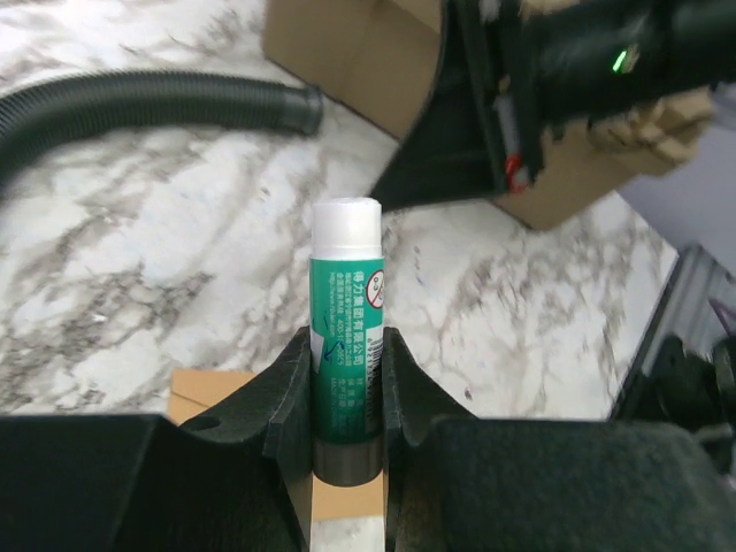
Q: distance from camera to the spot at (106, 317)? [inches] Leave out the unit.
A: 13.3
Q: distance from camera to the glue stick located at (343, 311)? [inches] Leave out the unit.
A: 4.3
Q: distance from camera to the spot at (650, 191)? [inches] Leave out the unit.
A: 27.0
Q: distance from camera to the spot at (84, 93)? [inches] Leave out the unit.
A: 14.4
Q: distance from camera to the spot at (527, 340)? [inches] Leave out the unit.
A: 19.2
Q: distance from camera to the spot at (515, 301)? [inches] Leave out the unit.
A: 20.0
